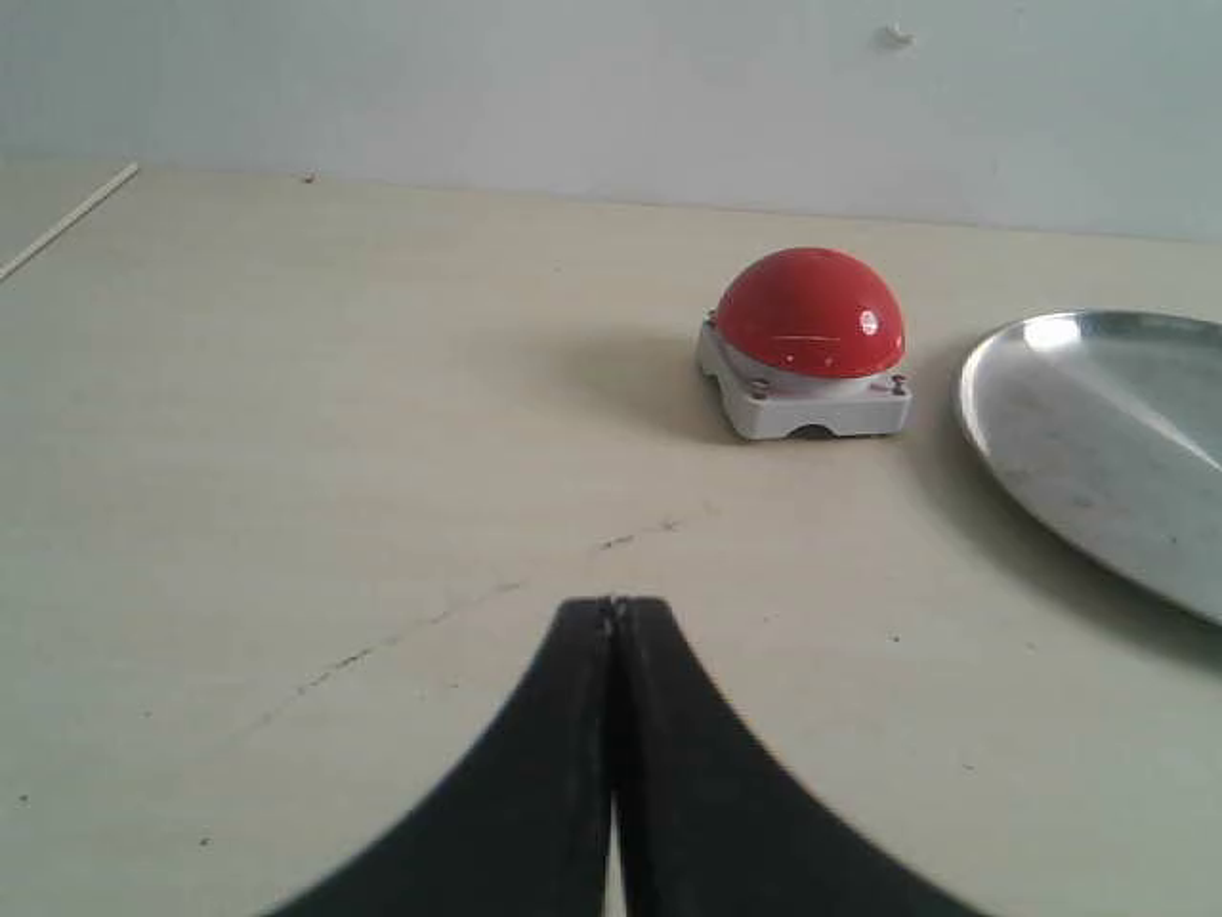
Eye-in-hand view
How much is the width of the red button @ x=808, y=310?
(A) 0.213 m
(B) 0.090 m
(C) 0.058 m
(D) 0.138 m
B
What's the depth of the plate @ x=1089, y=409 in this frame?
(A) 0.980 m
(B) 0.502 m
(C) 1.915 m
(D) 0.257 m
B
